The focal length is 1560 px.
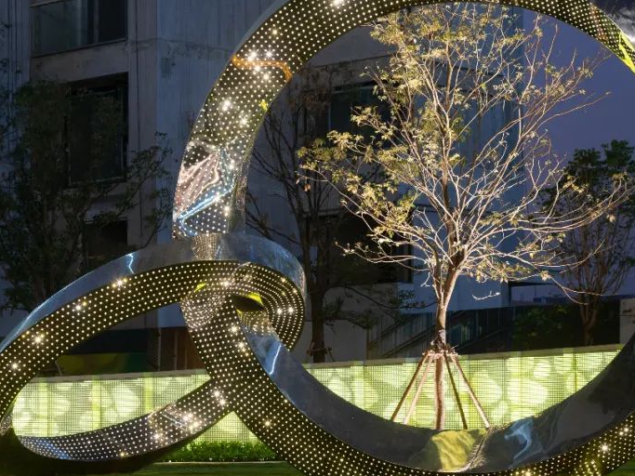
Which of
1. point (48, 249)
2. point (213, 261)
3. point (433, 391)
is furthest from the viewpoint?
point (48, 249)

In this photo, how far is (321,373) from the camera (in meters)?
24.1

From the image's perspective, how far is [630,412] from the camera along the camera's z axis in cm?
1344

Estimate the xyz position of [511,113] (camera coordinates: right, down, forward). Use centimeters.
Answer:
(399, -255, 3213)

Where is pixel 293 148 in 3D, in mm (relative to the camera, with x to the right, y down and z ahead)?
(-512, -1899, 33058)

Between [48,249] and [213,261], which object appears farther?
[48,249]

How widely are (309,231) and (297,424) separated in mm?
20515

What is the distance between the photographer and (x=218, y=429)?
24.5m

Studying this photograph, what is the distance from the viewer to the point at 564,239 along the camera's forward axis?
37770 millimetres

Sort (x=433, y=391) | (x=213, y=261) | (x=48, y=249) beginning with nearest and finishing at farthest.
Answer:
(x=213, y=261) → (x=433, y=391) → (x=48, y=249)

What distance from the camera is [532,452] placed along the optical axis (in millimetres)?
14021

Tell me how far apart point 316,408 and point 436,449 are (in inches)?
46.0

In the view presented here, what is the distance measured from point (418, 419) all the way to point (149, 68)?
1503cm

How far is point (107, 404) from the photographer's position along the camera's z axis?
25189 millimetres

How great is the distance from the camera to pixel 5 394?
1475cm

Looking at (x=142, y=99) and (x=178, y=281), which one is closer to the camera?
(x=178, y=281)

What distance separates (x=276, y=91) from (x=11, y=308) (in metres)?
22.8

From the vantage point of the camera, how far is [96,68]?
37.0 metres

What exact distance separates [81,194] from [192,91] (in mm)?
4277

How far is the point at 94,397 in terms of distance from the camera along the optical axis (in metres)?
25.3

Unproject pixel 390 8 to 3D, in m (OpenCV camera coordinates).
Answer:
(0.66, -2.09, 14.24)

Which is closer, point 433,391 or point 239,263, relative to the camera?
point 239,263

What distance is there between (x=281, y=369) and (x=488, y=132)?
22.7 metres
